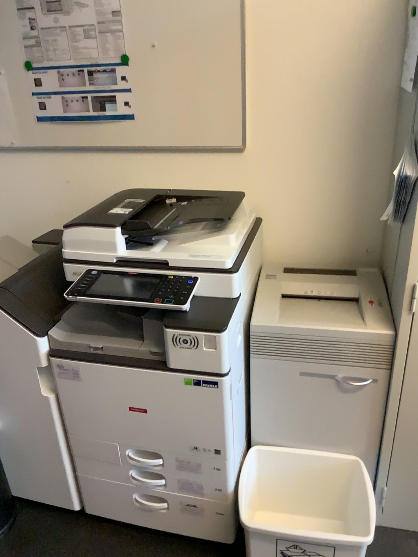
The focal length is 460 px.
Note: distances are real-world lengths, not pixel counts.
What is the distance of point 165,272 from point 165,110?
26.7 inches

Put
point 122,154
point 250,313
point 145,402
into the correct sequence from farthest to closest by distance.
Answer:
point 122,154
point 250,313
point 145,402

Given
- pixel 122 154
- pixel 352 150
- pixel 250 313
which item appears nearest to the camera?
pixel 250 313

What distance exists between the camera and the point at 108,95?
1.73 m

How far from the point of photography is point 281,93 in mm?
1612

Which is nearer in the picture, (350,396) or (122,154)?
(350,396)

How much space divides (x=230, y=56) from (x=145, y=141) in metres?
0.44

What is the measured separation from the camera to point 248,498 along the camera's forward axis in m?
1.68

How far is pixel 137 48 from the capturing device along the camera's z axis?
1637mm

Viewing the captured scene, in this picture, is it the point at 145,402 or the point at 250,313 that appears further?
the point at 250,313

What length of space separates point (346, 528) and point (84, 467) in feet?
3.17

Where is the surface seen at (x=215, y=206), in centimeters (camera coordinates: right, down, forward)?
(3, -25, 174)

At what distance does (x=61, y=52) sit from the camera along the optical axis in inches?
66.8

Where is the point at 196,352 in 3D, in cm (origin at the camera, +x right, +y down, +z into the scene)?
(-3, 23, 130)

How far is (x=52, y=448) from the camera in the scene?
1.65m

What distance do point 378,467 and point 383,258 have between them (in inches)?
28.9

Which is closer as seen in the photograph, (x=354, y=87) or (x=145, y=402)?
(x=145, y=402)

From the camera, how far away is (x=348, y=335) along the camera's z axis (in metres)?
1.41

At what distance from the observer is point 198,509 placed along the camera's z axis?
1.58m

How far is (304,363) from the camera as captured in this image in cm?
150

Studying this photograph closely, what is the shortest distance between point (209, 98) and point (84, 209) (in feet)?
2.30

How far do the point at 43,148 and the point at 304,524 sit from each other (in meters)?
1.74

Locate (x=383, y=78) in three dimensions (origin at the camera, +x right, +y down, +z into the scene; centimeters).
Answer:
(58, -64, 153)
